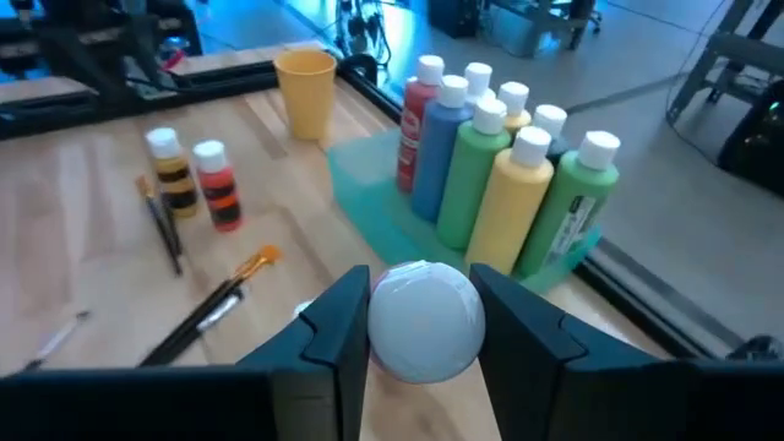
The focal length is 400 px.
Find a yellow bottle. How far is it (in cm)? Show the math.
Position in the image: (521, 175)
Endpoints: (485, 190), (538, 206)
Size in the image = sqrt((538 - 485)**2 + (206 - 190)**2) = 55 px
True size ~ 4.6 cm
Distance = focal length * true size / size in the image = 400 * 4.6 / 55 = 33.5 cm
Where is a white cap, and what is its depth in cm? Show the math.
Position in the image: (600, 145)
Endpoints: (590, 167), (606, 132)
Size in the image = sqrt((606 - 590)**2 + (167 - 132)**2) = 38 px
True size ~ 3.1 cm
Distance = focal length * true size / size in the image = 400 * 3.1 / 38 = 32.6 cm
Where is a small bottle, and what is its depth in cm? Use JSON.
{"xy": [216, 172], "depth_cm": 38.4}
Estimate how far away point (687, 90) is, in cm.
241.4
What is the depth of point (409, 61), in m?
2.834
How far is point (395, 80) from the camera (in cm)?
259.5
